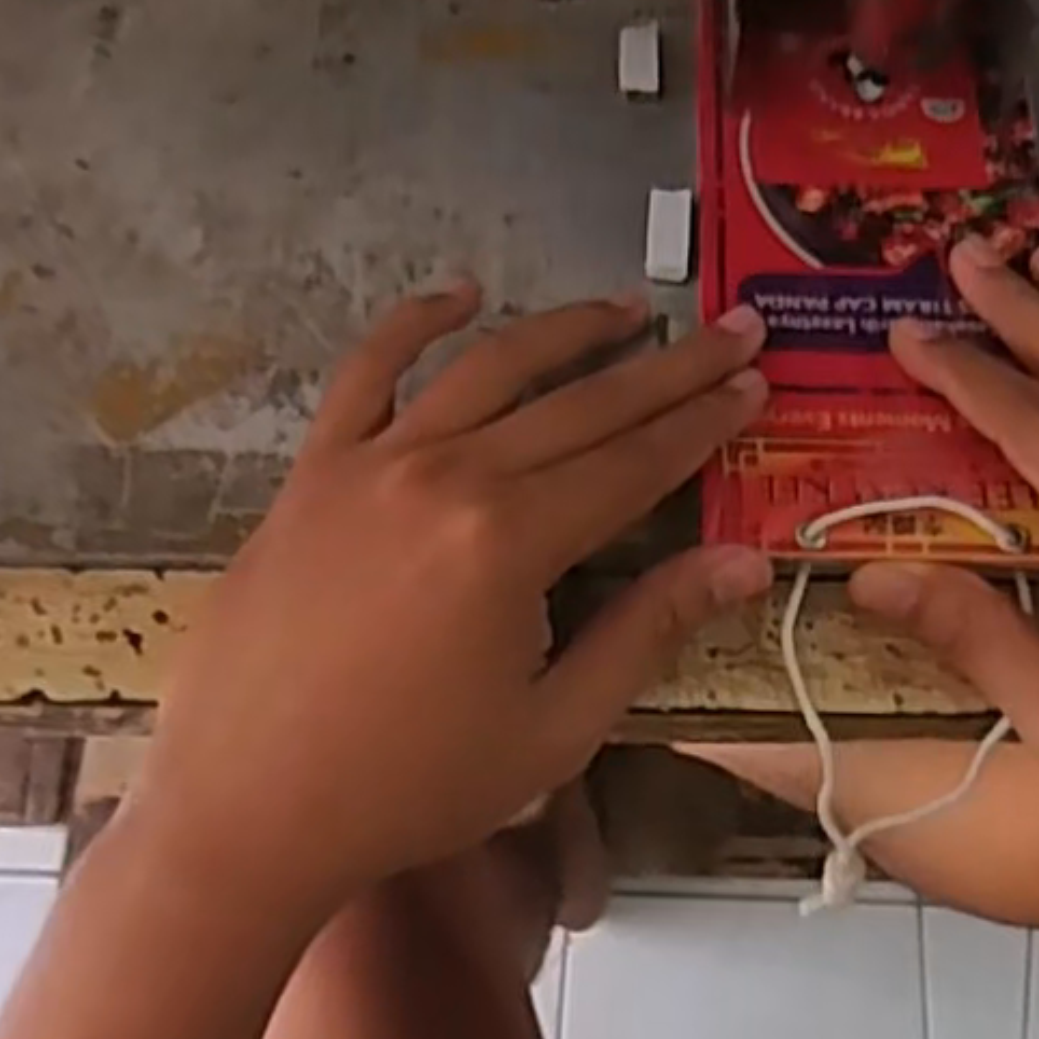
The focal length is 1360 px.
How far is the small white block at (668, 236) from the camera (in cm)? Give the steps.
Endpoints: (670, 188), (667, 284)
Real size: about 2.8 cm
Apparent size = sqrt((670 - 667)^2 + (284 - 188)^2) = 96 px
Distance from the camera = focal length * real size / apparent size = 1360 * 2.8 / 96 = 39.7 cm
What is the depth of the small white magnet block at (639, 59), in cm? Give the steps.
Endpoints: (640, 22), (640, 98)
Real size: about 2.4 cm
Apparent size = 98 - 22 = 76 px
Distance from the camera = focal length * real size / apparent size = 1360 * 2.4 / 76 = 42.9 cm
